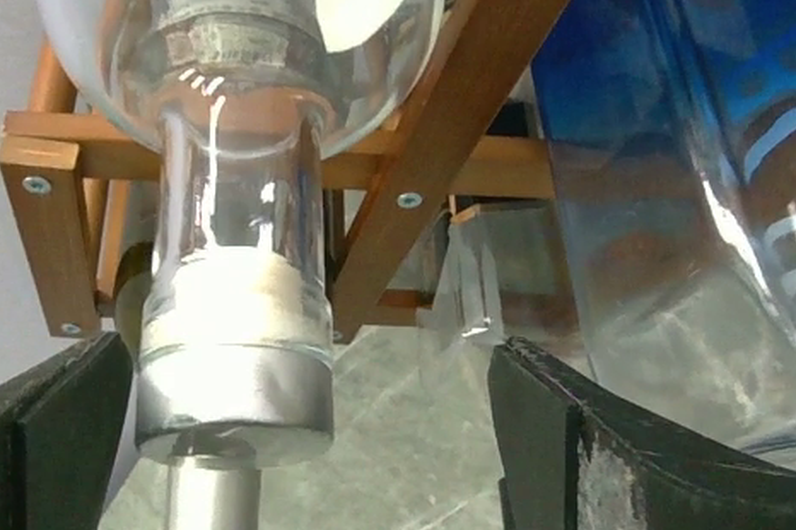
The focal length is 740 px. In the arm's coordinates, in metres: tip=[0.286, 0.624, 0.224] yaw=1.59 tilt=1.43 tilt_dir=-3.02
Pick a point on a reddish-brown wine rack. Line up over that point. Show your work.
Reddish-brown wine rack: at (453, 77)
Spot straight below the gripper: (309, 356)
Offset right in the picture ≈ 0.028 m
Offset up in the picture ≈ 0.074 m
Picture right, in the arm's axes = (cos(yaw), sin(yaw)) = (cos(1.59), sin(1.59)) = (-0.019, 1.000)
Picture up, in the arm's axes = (-sin(yaw), cos(yaw)) = (-1.000, -0.019)
Move = offset right × picture right + offset up × picture up = 0.028 × (-0.019, 1.000) + 0.074 × (-1.000, -0.019) = (-0.075, 0.027) m
Goal = tip + move = (0.286, 0.624) + (-0.075, 0.027) = (0.211, 0.651) m
Length of the move = √((-0.075)² + 0.027²) = 0.080 m
Lined up before the move (within 0.02 m)? 0.080 ≥ 0.02, so no
